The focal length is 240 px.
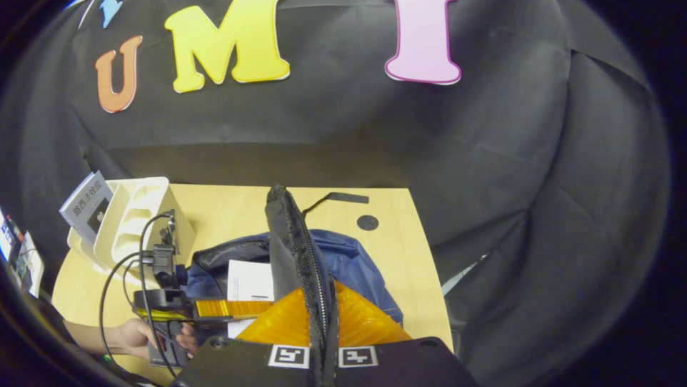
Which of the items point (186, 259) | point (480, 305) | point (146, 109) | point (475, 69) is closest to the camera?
point (475, 69)

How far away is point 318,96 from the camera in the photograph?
49.7 cm

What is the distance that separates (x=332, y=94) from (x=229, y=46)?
29.9cm

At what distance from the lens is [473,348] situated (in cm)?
65.8

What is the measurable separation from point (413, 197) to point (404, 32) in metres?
0.517

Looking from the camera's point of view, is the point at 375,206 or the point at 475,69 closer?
the point at 475,69

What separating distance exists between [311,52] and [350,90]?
13.2 cm

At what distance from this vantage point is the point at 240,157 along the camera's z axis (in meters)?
0.623

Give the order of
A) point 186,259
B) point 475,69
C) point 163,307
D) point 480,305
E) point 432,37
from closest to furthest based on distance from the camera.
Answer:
point 163,307 → point 432,37 → point 475,69 → point 186,259 → point 480,305

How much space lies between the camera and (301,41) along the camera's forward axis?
1.353ft

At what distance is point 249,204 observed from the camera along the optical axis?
644 mm

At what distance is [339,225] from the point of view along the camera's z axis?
58.2cm

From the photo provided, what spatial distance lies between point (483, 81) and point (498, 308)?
2.758 feet

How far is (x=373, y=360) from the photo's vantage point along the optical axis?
6.0 centimetres

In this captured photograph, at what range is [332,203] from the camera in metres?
0.654

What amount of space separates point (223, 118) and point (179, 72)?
223 mm

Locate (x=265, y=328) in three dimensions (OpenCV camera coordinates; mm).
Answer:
(-33, 66, 82)

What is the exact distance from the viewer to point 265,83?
48.6 centimetres

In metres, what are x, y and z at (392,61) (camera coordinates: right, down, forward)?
(0.109, -0.312, 0.417)

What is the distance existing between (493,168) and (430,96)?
0.961 feet

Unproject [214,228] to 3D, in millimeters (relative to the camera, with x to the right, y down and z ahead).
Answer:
(-343, 104, 557)

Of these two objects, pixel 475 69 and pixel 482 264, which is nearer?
pixel 475 69

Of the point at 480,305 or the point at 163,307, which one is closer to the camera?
the point at 163,307
